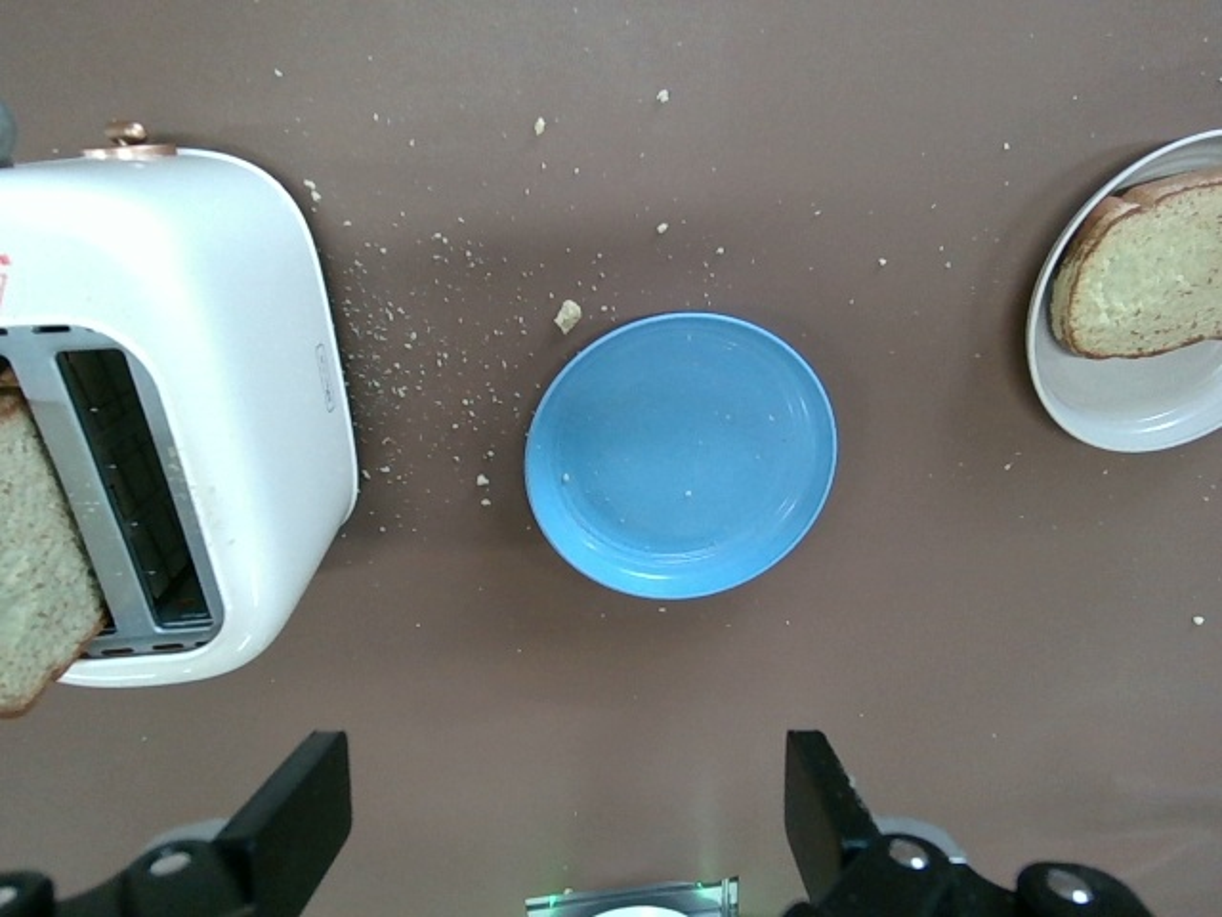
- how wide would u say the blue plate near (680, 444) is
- Looks like 196 mm.
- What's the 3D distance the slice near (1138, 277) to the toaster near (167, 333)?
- I get 508 mm.
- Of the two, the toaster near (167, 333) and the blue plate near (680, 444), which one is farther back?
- That would be the blue plate.
